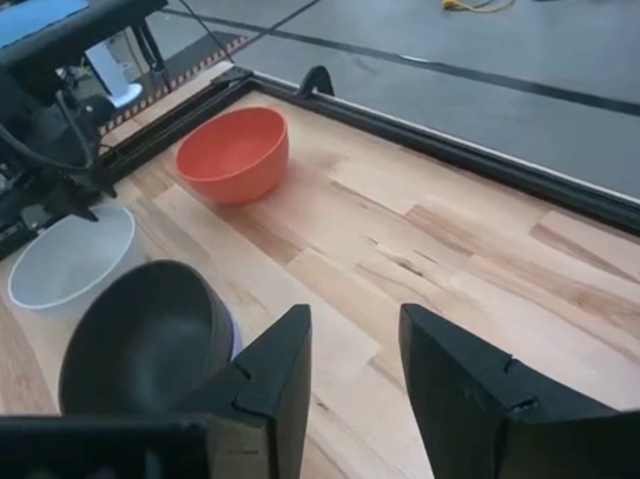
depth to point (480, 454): 6.7 cm
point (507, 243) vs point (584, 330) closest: Point (584, 330)
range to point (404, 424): 34.6 cm
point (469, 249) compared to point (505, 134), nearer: Point (469, 249)
